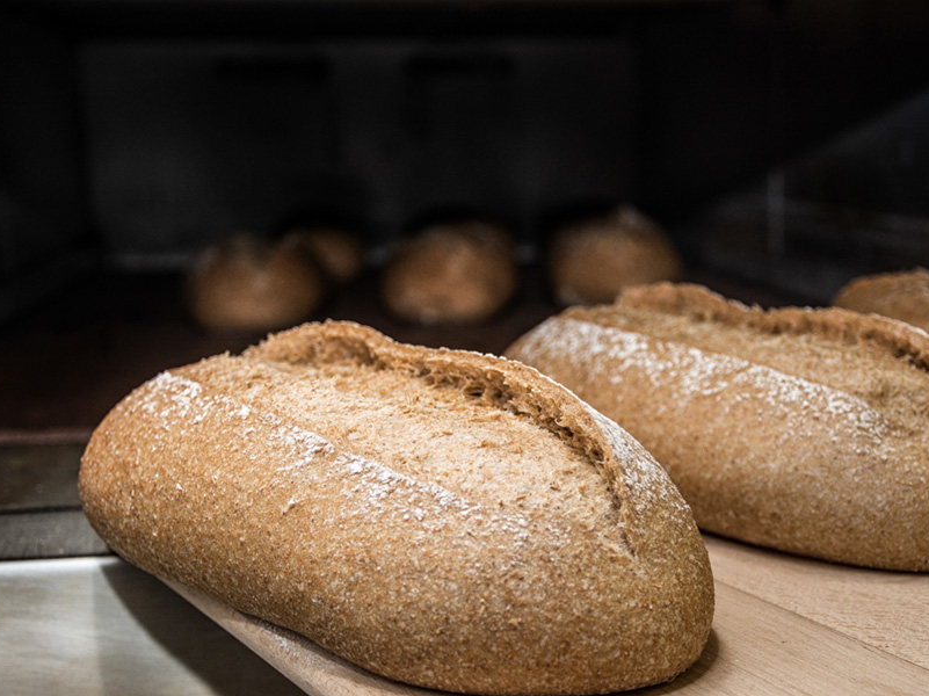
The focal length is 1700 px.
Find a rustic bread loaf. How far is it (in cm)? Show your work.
Pixel: (408, 512)
Edge pixels: (96, 429), (709, 595)
Size in pixels = sqrt((709 - 96)**2 + (595 - 429)**2) = 635 px
Real size ~ 23.0 cm
Distance = focal length * real size / size in pixels = 1700 * 23.0 / 635 = 61.6 cm
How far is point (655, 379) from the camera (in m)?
0.778
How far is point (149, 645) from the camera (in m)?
0.760
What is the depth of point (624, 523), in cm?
59.6
